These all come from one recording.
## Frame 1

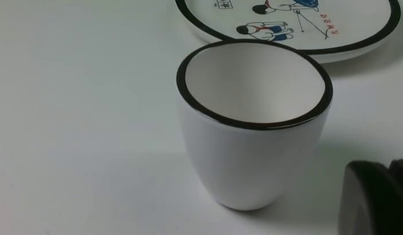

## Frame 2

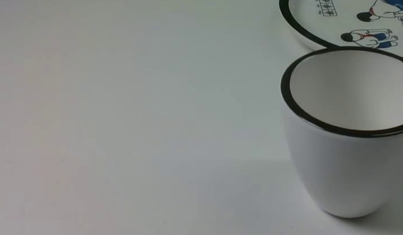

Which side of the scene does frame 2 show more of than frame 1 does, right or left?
left
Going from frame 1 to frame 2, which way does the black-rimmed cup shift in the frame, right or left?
right
